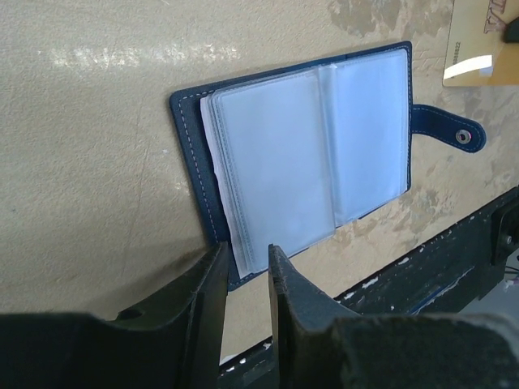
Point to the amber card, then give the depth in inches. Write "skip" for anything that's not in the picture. <486, 50>, 9.0 inches
